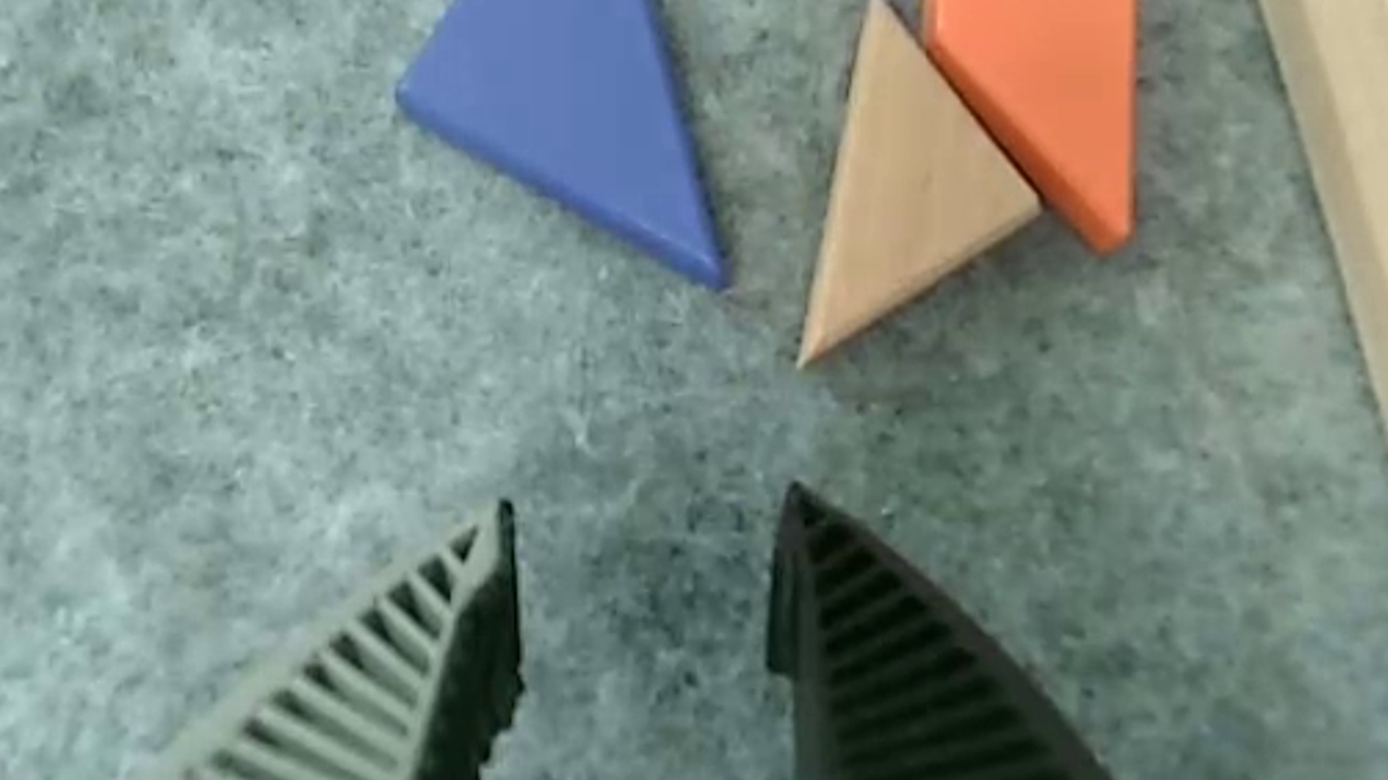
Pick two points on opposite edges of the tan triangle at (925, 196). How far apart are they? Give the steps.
Physical size ≈ 2.4 cm
Endpoints: (834, 179), (1032, 218)
Size in pixels = √((1032 − 834)² + (218 − 179)²) = 202 px
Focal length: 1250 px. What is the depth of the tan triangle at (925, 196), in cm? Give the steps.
Depth = focal length × physical size ÷ size in pixels = 1250 × 2.4 ÷ 202 = 14.9 cm
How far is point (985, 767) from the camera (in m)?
0.090
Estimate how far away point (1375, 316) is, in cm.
15.6
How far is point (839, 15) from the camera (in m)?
0.170
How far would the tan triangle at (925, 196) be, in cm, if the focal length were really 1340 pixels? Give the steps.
Depth = focal length × physical size ÷ size in pixels = 1340 × 2.4 ÷ 202 = 15.9 cm
